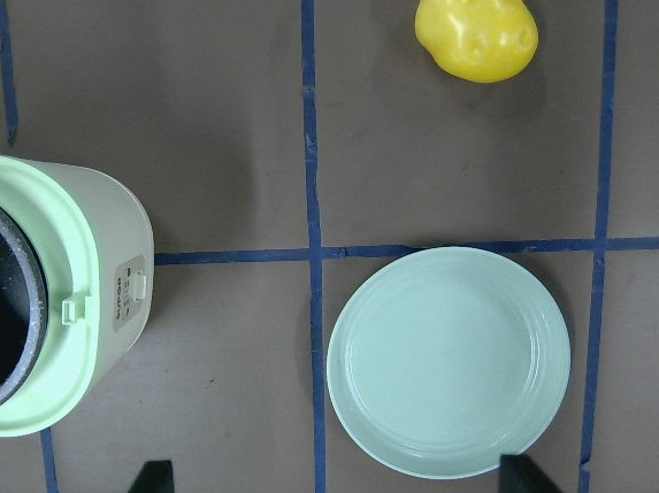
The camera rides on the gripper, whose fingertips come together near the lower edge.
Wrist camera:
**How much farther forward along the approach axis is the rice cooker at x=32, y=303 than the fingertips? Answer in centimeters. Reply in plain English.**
Only counting the approach direction, the rice cooker at x=32, y=303 is forward of the fingertip plane by 11.5 centimeters.

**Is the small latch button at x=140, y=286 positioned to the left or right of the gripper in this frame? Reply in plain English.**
From the hand's current position, the small latch button at x=140, y=286 is to the left.

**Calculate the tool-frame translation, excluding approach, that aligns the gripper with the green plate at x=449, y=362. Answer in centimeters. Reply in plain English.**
The alignment correction needed for the green plate at x=449, y=362 in the gripper frame is 12.0 centimeters to the right and 4.4 centimeters down.

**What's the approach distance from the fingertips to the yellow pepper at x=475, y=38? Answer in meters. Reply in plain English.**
The fingertips would come level with the yellow pepper at x=475, y=38 after a forward move of 0.234 meters.

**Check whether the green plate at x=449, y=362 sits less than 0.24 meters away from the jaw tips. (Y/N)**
N

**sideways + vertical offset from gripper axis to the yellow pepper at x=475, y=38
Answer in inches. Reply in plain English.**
Aligning the claw with the yellow pepper at x=475, y=38 in the gripper's own frame takes 4.6 inches to the right and 8.1 inches up.

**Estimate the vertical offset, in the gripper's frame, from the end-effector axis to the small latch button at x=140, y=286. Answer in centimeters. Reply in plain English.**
The up/down offset of the small latch button at x=140, y=286 from the tool axis, in the gripper frame, is 3.0 centimeters up.

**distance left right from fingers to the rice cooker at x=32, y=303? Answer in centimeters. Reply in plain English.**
Relative to the jaws, the side-to-side position of the rice cooker at x=32, y=303 is 14.5 centimeters to the left.

